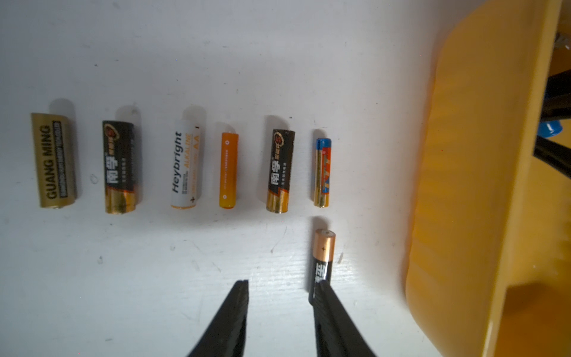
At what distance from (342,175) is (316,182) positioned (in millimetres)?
22

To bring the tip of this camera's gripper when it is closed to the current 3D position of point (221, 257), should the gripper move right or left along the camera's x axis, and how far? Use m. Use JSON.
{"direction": "left", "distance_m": 0.042}

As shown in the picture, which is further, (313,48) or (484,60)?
(313,48)

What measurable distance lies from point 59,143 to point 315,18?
0.538ft

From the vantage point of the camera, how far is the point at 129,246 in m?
0.127

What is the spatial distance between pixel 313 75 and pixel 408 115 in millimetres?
73

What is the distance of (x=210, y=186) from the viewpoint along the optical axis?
0.130 meters

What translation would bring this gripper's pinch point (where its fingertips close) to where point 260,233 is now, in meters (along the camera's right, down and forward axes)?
(-0.015, -0.013, 0.042)

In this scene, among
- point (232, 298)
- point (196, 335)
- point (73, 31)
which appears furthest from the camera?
point (196, 335)

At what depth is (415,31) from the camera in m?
0.136

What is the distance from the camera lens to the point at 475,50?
10.3 centimetres

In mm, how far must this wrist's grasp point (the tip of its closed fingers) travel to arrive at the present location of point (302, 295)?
62

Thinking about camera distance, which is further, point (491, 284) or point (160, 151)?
point (160, 151)

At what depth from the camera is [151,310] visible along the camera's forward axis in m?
0.133

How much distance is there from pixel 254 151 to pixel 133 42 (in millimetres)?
91

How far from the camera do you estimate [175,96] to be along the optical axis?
122 millimetres

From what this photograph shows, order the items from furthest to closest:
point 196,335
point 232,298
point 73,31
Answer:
point 196,335 > point 73,31 > point 232,298

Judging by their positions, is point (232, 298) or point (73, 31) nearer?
point (232, 298)

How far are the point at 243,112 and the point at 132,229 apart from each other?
0.098 m

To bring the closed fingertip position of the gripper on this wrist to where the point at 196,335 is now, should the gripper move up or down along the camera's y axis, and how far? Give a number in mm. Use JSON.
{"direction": "down", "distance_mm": 54}

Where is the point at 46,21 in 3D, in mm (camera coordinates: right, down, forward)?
(-131, -79, 110)

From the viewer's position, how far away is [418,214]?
0.140 m

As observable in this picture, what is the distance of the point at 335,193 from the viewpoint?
0.141m

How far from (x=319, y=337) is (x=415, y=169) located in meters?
0.122

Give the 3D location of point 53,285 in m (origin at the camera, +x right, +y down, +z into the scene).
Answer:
(-0.143, 0.064, 0.124)

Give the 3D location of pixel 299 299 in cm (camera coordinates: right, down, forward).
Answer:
(1.2, 8.5, 14.6)

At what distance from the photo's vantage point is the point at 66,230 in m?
0.122
